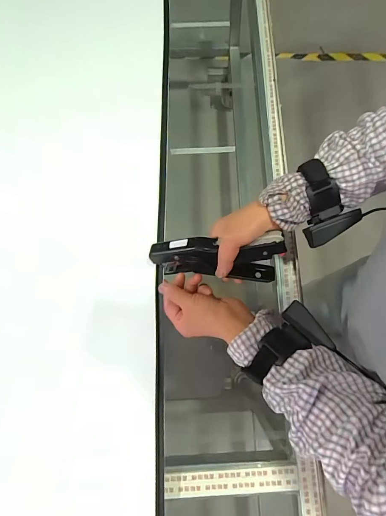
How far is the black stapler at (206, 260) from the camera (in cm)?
41.5
